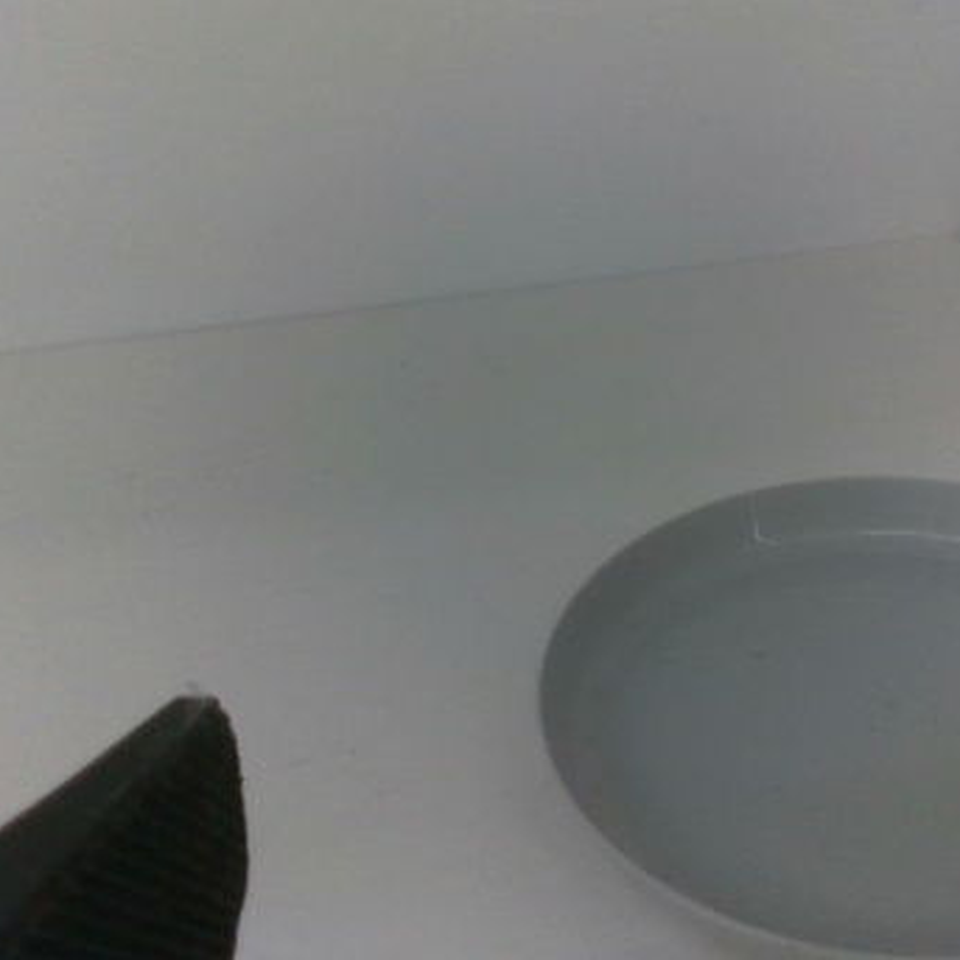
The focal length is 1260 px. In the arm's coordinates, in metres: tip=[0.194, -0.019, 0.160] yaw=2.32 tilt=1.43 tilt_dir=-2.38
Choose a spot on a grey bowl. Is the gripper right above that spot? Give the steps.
Grey bowl: at (911, 695)
Going straight down, the gripper lands: below the image
Error right in the image ~ 0.076 m
Error up in the image ~ 0.197 m
Image right, in the arm's axes = (cos(yaw), sin(yaw)) = (cos(2.32), sin(2.32)) = (-0.681, 0.732)
Image up, in the arm's axes = (-sin(yaw), cos(yaw)) = (-0.732, -0.681)
Move = error right * image right + error up * image up = 0.076 * (-0.681, 0.732) + 0.197 * (-0.732, -0.681) = (-0.196, -0.079) m
Target = tip + move = (0.194, -0.019) + (-0.196, -0.079) = (-0.002, -0.098) m
Length of the move = sqrt((-0.196)**2 + (-0.079)**2) = 0.211 m
Lined up (within 0.02 m)? 0.211 >= 0.02, so no
